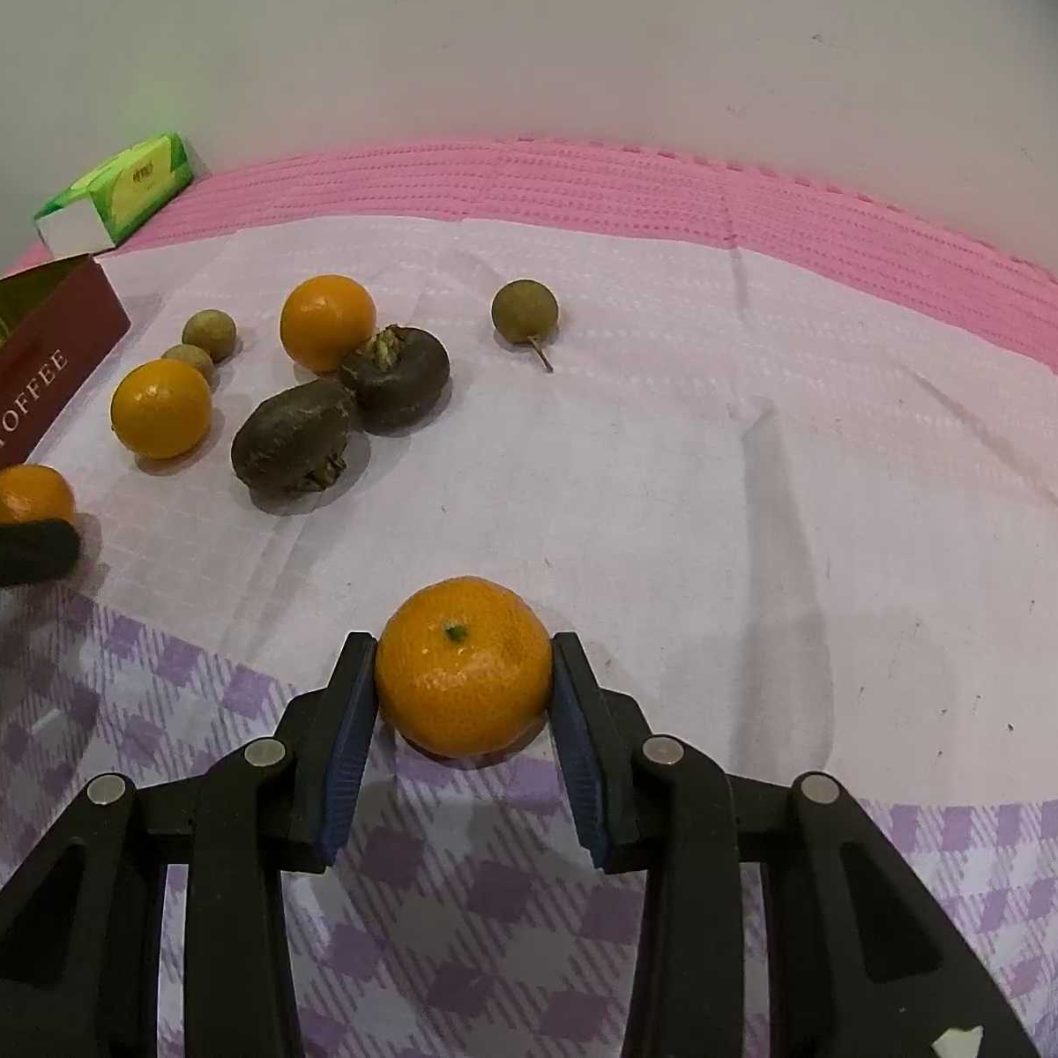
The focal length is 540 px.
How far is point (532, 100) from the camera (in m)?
0.307
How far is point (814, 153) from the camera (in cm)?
26.4
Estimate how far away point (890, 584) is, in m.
0.121
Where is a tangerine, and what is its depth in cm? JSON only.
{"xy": [461, 653], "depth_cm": 10.1}
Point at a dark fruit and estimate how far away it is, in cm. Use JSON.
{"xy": [398, 375], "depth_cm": 16.4}
